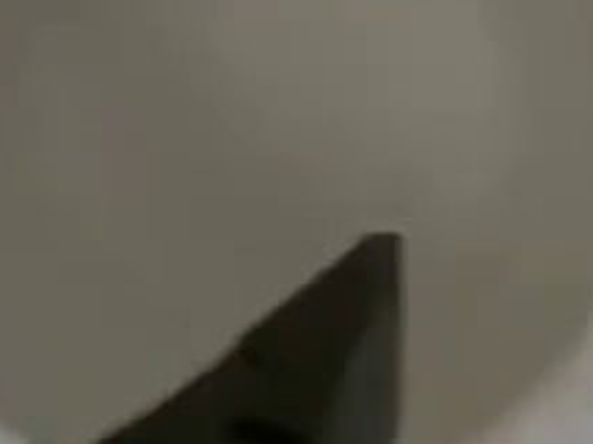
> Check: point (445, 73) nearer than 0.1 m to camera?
no
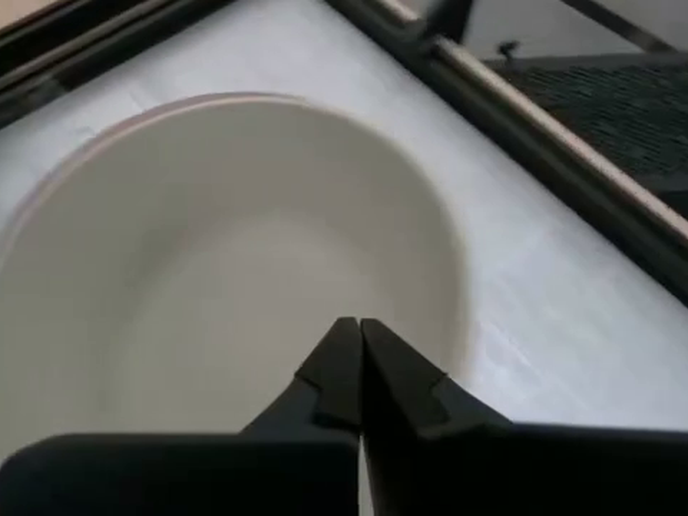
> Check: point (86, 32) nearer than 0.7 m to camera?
yes
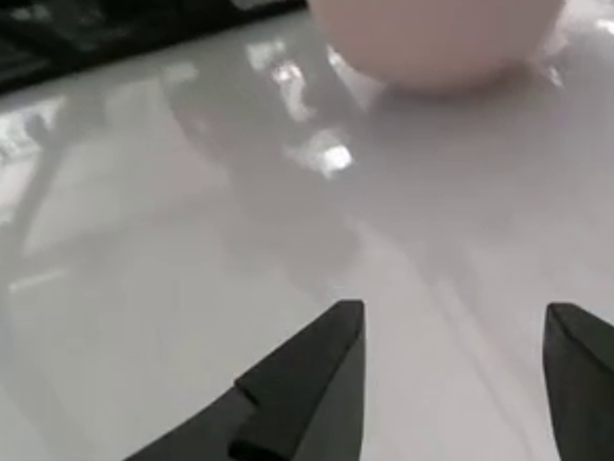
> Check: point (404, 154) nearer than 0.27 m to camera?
no
